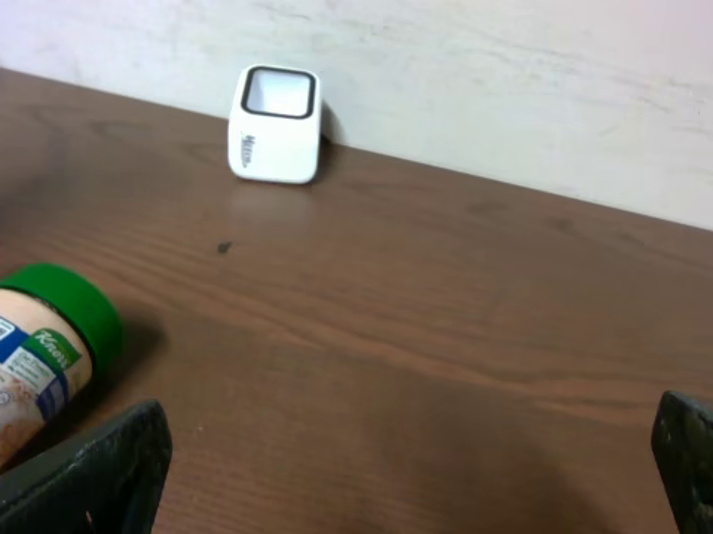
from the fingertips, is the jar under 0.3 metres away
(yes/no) Yes
